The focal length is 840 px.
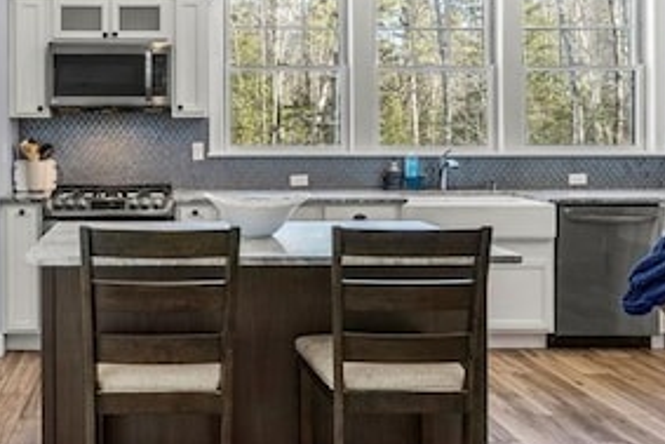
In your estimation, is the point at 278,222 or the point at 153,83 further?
the point at 153,83

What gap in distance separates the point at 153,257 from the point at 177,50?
3.07 m

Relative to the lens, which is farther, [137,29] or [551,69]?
[551,69]

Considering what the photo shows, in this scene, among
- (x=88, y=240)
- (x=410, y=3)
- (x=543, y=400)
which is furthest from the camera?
(x=410, y=3)

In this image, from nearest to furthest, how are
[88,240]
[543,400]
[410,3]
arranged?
[88,240] → [543,400] → [410,3]

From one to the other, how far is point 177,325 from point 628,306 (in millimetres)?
1636

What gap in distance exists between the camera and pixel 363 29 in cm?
562

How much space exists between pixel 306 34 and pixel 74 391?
3.46 metres

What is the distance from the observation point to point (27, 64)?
480cm

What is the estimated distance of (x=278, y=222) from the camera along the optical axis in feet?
9.88

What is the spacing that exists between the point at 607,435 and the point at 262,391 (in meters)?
1.74

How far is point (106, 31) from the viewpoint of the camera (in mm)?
4903

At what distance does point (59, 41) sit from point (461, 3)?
8.84 feet

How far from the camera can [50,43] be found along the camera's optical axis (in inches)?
189

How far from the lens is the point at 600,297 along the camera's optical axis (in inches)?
210

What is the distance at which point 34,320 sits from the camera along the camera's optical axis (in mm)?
4713

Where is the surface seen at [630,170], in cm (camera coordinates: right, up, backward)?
(191, 36, -597)

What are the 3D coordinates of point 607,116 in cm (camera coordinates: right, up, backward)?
(181, 73, -608)

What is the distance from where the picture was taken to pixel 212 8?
533 cm

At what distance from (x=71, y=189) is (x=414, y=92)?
237 centimetres

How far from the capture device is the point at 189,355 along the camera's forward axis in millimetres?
2336

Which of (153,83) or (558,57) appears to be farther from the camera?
(558,57)

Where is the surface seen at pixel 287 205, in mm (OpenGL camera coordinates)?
(-161, 59, -2945)
